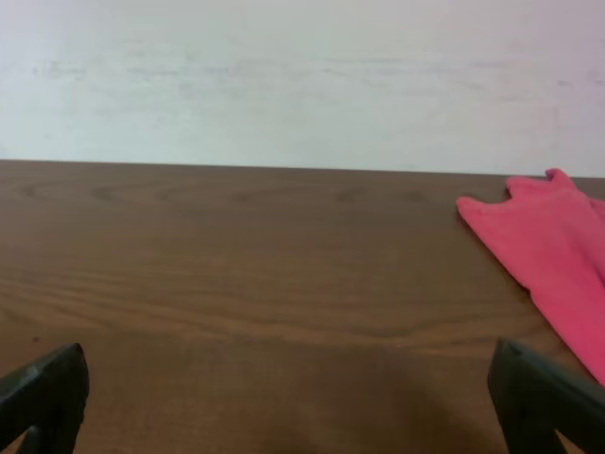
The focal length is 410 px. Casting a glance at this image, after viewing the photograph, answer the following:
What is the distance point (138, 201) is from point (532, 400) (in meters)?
0.519

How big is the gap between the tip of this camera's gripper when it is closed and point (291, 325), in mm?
248

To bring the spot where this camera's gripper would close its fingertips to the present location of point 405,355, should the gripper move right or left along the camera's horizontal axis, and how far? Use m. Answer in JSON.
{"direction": "right", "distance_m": 0.082}

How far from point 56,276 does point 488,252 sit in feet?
1.431

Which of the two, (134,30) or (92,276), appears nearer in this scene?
(92,276)

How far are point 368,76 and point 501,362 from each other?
19.79 inches

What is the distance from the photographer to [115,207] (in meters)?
0.511

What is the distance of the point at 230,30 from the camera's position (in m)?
0.526

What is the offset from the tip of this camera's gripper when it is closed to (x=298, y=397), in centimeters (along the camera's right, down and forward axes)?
(0.1, 8.2, 18.5)

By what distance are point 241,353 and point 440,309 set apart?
17.3 cm

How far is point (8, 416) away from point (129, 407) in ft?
0.755

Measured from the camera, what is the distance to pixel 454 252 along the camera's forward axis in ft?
1.409

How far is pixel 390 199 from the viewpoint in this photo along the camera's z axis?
0.529 metres

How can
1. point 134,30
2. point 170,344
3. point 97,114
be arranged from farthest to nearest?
point 97,114 > point 134,30 > point 170,344

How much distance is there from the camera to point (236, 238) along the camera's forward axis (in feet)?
1.473

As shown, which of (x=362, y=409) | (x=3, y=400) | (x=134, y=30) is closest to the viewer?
(x=3, y=400)

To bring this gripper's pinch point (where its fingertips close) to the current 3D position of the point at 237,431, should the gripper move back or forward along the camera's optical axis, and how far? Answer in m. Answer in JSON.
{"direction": "forward", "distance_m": 0.163}

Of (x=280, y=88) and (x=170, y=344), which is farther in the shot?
(x=280, y=88)

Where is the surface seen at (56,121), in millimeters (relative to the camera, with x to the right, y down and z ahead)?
(-379, -162, 609)

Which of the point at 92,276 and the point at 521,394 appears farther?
the point at 92,276

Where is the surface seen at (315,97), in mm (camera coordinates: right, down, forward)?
(18, -177, 559)

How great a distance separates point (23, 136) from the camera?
627 mm

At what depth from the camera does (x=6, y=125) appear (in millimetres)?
620

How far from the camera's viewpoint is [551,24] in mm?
494

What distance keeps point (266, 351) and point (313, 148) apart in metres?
0.353

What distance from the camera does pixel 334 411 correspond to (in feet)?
0.892

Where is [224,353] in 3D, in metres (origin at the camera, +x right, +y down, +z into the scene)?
(-0.060, 0.097, 0.312)
